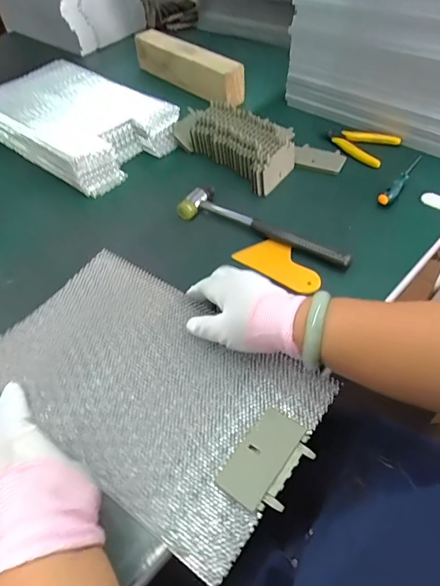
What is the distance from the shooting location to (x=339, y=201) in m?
0.659

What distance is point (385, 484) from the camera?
398mm

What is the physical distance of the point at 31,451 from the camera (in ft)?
0.897

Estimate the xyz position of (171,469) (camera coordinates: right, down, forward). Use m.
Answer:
(-0.043, 0.154, 0.376)

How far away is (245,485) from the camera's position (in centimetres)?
36.0

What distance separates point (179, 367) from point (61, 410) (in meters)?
0.123

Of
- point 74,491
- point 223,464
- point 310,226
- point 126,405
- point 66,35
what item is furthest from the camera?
point 66,35

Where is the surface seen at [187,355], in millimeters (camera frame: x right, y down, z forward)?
(-33, 64, 447)

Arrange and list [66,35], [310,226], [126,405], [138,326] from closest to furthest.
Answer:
1. [126,405]
2. [138,326]
3. [310,226]
4. [66,35]

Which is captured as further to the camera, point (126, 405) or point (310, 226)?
point (310, 226)

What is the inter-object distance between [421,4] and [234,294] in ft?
1.464

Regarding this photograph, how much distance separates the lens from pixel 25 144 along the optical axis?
0.693 meters

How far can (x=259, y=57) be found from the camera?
0.999 m

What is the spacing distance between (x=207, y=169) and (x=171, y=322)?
344 mm

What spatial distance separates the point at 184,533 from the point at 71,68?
80.7cm

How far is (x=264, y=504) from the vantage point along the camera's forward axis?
351mm

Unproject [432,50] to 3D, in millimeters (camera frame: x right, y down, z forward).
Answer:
(271, -311, 551)

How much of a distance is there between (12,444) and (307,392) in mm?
255

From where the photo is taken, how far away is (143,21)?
40.64 inches

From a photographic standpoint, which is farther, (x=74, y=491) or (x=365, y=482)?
(x=365, y=482)

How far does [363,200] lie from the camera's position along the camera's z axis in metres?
0.632

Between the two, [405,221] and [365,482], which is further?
[405,221]

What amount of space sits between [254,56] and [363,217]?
58.6cm
